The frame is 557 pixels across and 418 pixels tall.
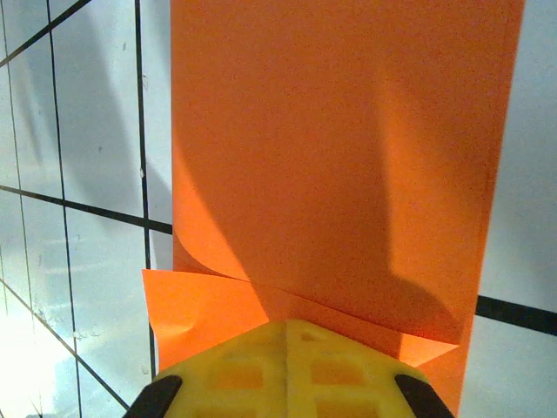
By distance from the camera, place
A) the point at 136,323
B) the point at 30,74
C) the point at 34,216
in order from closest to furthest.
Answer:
1. the point at 136,323
2. the point at 30,74
3. the point at 34,216

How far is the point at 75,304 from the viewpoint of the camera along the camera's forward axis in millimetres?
213

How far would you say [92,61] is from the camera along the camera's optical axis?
162mm

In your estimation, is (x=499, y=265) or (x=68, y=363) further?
(x=68, y=363)

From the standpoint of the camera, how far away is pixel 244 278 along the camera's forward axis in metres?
0.104

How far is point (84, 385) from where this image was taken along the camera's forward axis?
21.7 centimetres

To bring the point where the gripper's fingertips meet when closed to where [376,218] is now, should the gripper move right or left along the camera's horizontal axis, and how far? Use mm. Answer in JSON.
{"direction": "right", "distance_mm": 20}

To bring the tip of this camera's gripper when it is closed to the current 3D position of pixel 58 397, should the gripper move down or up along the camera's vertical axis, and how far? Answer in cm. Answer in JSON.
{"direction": "down", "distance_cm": 10.6}

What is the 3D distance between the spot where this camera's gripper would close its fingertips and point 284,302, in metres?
0.010

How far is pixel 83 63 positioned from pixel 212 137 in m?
0.110

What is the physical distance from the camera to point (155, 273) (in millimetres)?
118

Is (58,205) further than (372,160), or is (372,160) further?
(58,205)

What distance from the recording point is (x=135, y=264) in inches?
6.04

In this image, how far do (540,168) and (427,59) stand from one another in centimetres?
2.8

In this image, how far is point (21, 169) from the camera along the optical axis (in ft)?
0.866

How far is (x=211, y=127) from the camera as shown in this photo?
10.7 centimetres

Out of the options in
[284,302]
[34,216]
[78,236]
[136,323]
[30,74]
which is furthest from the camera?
[34,216]

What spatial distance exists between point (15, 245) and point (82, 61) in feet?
0.711

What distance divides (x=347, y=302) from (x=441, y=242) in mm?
27

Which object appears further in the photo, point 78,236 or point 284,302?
point 78,236

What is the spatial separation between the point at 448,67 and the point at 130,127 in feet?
0.406

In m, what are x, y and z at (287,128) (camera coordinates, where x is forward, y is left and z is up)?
(0.088, -0.002, 0.022)

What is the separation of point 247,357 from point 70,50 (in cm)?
18.8

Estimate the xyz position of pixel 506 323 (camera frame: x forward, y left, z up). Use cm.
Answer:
(6.1, -4.1, -2.0)

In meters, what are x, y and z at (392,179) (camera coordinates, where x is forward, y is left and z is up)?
(0.072, -0.024, 0.007)

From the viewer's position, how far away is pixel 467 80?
6.1cm

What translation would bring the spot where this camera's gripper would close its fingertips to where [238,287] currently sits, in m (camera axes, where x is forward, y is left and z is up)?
(0.013, 0.014, 0.011)
